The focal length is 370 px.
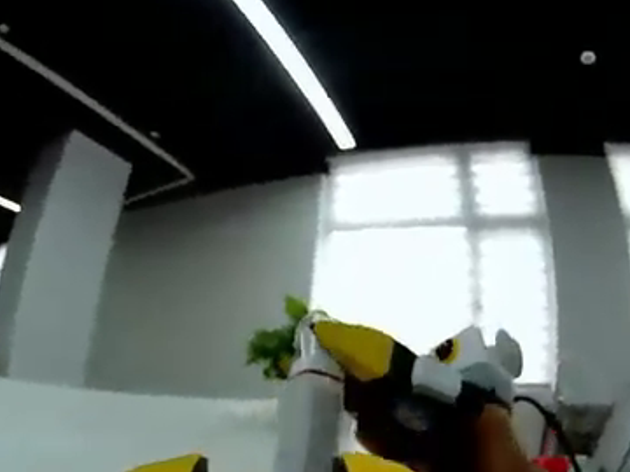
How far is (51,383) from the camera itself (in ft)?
6.710

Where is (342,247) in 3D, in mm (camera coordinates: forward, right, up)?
(2642, 193, -79)

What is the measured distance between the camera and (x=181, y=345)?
2714 millimetres

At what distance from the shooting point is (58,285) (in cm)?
227.4

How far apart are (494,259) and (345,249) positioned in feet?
3.434

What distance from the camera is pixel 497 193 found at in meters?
2.432

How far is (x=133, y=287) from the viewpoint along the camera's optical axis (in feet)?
10.291

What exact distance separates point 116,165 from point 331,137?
1.891 metres

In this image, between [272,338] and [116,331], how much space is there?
2.620 metres

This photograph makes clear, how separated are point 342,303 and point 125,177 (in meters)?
2.207

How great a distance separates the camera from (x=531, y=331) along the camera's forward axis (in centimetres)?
200.4

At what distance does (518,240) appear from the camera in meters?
2.255

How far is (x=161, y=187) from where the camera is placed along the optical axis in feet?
10.984

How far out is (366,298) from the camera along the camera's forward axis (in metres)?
2.434

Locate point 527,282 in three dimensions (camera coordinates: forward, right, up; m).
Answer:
(2.130, 1.400, -0.249)

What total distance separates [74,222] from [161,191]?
109.9 centimetres

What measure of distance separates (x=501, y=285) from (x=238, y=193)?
7.219 ft

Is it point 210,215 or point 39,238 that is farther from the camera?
point 210,215

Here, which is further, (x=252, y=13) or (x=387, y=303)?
(x=387, y=303)

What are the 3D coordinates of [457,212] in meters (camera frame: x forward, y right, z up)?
(2.469, 1.001, 0.185)

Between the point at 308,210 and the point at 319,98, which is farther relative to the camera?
the point at 308,210

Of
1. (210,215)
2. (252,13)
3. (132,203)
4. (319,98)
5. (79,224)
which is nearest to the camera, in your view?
(252,13)

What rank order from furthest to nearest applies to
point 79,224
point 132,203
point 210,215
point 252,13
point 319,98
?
1. point 132,203
2. point 210,215
3. point 79,224
4. point 319,98
5. point 252,13
